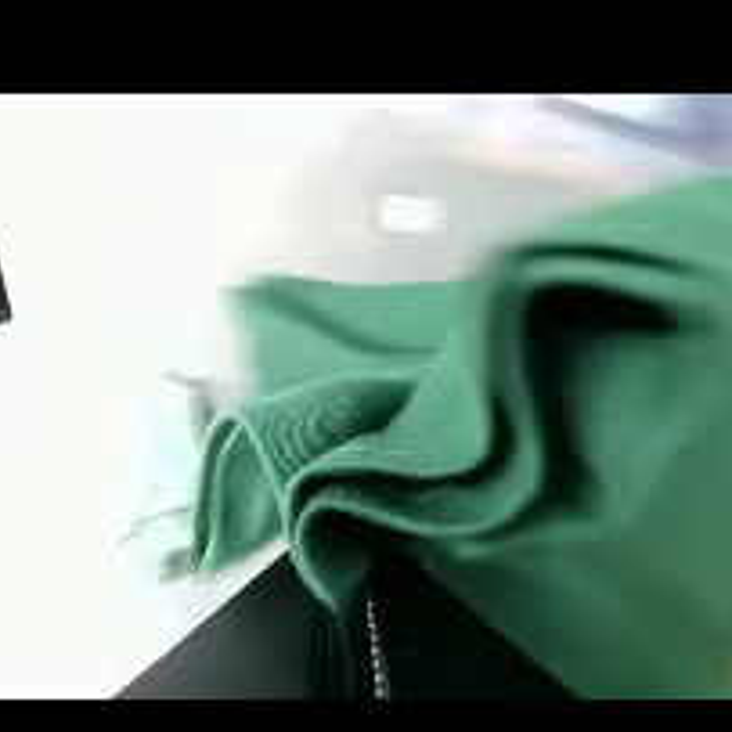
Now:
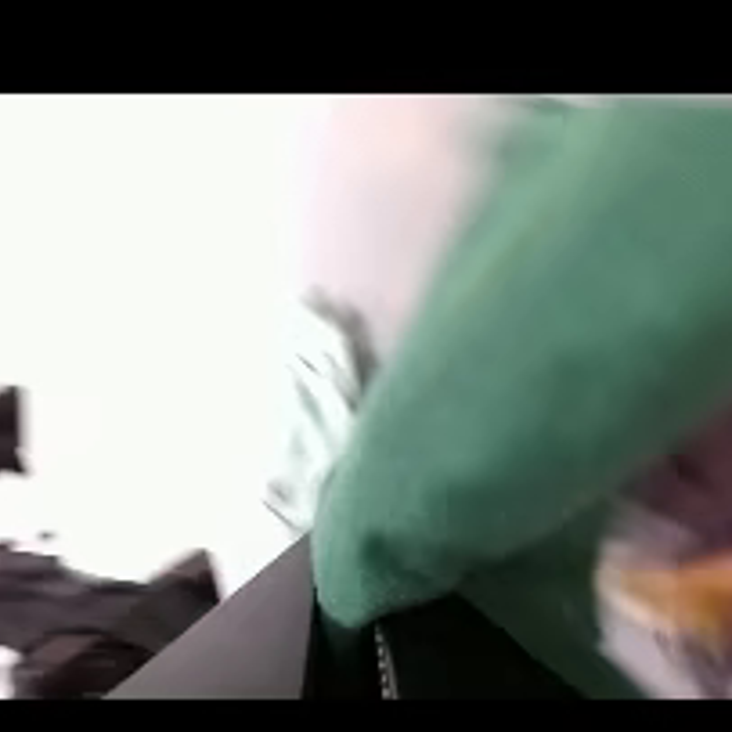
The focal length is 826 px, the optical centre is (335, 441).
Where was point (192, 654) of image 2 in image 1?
on the gripper
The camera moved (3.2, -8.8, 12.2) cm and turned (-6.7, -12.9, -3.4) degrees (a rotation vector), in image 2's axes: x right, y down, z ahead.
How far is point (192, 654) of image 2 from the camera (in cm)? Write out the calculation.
Match in image 1: it moves with the camera, so can't triangulate
Depth by eye ≈ 13.4 cm
